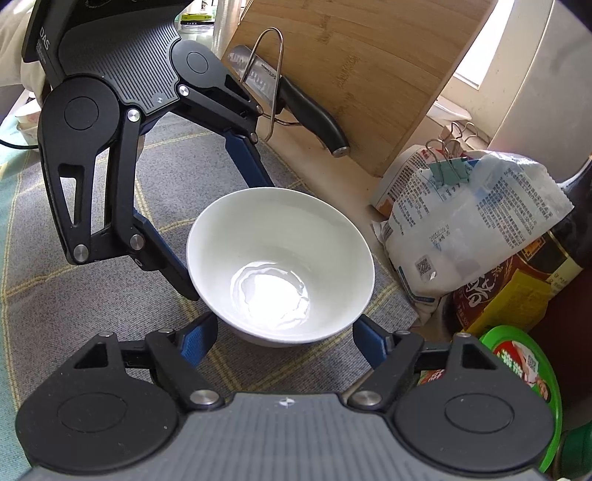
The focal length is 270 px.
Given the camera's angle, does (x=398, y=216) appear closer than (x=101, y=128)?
No

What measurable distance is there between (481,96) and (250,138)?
0.336m

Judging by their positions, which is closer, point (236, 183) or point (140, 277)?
point (140, 277)

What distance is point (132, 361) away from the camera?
0.281 ft

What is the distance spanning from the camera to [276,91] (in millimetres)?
280

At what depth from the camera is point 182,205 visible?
0.780 feet

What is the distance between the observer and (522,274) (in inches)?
4.58

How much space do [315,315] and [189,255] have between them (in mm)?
78

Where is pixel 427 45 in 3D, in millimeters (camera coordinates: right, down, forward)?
(129, -191, 174)

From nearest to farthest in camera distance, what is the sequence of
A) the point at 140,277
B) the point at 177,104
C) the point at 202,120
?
the point at 177,104, the point at 202,120, the point at 140,277

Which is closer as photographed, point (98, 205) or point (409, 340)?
point (409, 340)

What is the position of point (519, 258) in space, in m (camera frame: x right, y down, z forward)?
(0.157, 0.003, 0.136)

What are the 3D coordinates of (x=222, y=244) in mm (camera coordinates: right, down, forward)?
(-37, -6, 158)

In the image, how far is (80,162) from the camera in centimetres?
8.8

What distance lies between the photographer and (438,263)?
18.8 centimetres

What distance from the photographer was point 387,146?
227 millimetres

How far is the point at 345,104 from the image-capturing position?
0.246 m

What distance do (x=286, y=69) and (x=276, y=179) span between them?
14.9 cm

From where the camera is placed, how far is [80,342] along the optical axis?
5.54 inches

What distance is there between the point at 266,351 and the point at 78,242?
0.420 feet

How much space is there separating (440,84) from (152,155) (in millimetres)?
309

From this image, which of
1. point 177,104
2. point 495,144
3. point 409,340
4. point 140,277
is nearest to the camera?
point 409,340

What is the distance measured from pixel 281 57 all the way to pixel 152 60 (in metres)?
0.198
